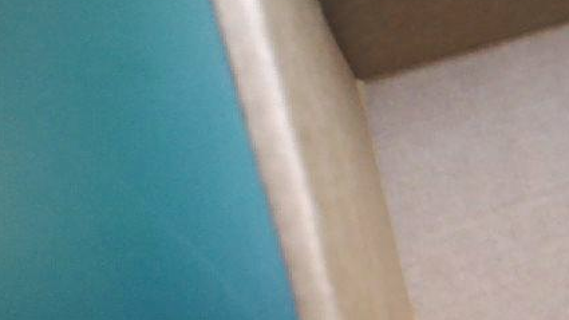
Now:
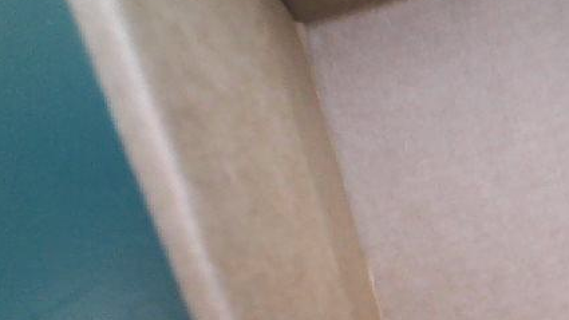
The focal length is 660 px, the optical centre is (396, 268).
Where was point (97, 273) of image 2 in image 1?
out of view
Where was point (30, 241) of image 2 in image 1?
out of view
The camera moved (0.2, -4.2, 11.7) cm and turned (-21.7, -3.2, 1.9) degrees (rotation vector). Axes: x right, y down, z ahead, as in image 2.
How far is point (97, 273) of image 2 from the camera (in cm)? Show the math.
Match in image 1: out of view, so can't triangulate
Estimated depth ~ 17.7 cm
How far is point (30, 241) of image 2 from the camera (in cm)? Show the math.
Match in image 1: out of view, so can't triangulate
Estimated depth ~ 17.5 cm
